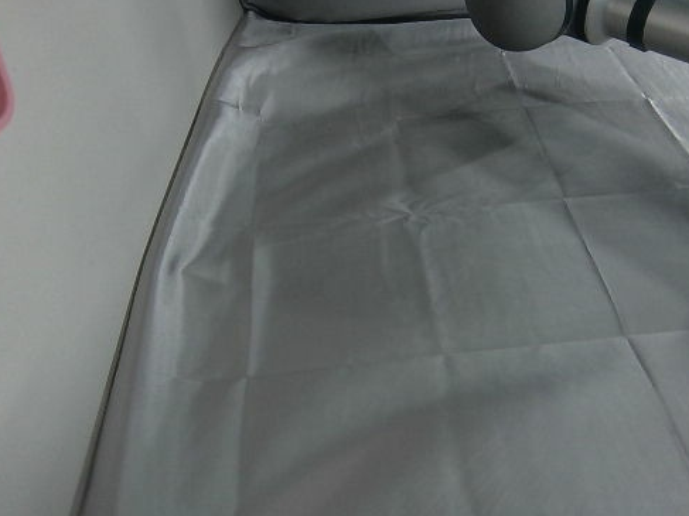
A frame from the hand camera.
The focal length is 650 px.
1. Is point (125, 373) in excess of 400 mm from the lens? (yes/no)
Yes.
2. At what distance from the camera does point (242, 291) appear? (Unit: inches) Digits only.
26.4
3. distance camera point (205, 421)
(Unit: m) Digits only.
0.563
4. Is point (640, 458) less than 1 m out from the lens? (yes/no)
Yes.
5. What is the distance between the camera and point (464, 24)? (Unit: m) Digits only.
1.133
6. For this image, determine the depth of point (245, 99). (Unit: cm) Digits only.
89.9
